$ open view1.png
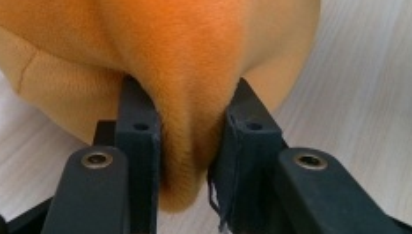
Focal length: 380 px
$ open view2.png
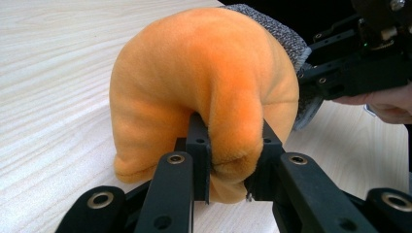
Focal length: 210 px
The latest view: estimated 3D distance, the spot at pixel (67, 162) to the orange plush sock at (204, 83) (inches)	5
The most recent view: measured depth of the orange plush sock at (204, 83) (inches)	3
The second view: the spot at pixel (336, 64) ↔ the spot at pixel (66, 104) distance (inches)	9
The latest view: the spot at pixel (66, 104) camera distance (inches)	7
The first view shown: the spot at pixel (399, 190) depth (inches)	7
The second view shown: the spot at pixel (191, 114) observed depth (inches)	4
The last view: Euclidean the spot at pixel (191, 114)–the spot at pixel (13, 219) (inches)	5
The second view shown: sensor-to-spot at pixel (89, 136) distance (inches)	7
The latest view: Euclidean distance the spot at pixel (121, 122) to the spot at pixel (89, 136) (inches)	3
